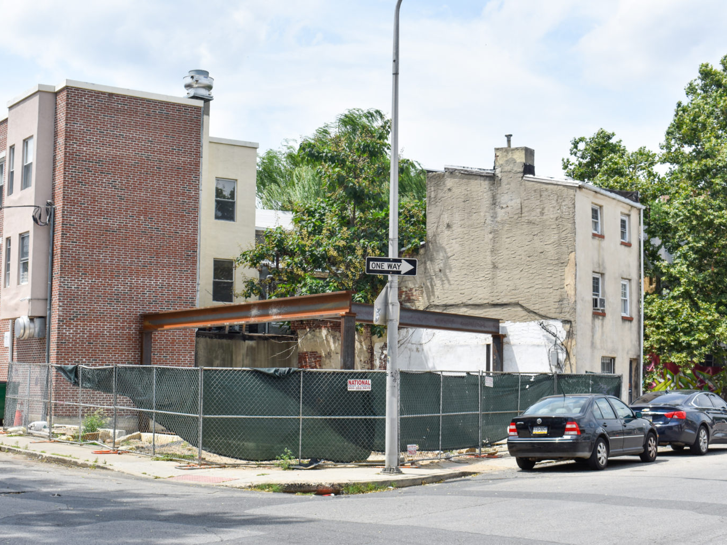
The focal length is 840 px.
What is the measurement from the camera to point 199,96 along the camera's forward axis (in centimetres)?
2928

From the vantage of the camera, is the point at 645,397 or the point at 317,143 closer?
the point at 645,397

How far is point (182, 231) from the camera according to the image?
26.4m

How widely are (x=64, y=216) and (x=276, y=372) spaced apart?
476 inches

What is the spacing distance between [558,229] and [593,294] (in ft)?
9.10

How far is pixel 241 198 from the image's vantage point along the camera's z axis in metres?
30.1

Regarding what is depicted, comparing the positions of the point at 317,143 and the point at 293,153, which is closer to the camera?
the point at 317,143

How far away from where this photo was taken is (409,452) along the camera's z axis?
16425 millimetres

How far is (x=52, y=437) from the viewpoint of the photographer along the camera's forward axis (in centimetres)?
2035

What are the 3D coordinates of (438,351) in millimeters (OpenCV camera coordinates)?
(2716, 2841, 30291)

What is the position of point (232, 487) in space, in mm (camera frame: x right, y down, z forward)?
(-2064, 3386, 13188)

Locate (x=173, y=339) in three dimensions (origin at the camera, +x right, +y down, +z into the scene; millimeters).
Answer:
(-5974, 2117, 26292)

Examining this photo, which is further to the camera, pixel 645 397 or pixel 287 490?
pixel 645 397

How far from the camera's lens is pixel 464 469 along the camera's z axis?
52.0 ft

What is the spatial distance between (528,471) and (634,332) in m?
17.1

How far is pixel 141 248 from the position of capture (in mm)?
25664

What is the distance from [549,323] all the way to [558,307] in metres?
0.62

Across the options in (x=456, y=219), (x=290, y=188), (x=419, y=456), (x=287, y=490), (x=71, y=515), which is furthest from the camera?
(x=290, y=188)

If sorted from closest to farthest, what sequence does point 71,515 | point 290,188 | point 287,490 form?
point 71,515
point 287,490
point 290,188

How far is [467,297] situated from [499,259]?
1839 mm

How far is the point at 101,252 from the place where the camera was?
82.0 feet

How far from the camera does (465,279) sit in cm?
3029

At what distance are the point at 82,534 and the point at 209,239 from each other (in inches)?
843
